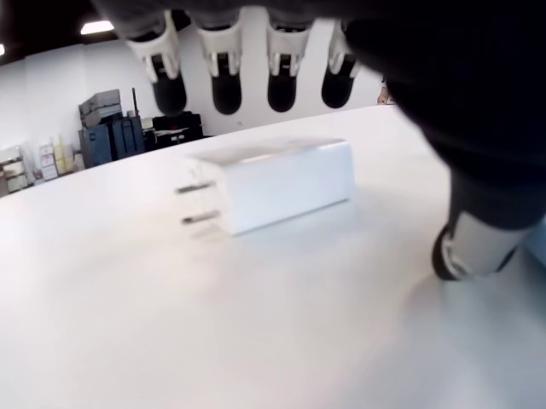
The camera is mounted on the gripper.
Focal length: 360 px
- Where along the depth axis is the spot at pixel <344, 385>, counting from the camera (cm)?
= 5.9
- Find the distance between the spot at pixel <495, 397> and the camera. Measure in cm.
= 4.4
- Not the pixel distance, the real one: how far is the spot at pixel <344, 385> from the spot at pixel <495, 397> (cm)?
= 3.0
